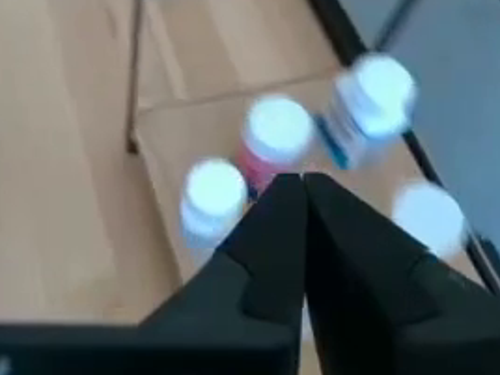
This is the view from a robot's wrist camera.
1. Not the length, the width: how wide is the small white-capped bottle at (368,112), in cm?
Maybe 5.5 cm.
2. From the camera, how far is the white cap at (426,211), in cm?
It's roughly 43.1 cm from the lens.
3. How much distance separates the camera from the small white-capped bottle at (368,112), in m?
Looks like 0.379 m.
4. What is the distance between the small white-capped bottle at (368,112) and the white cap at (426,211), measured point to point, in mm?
The distance is about 102 mm.
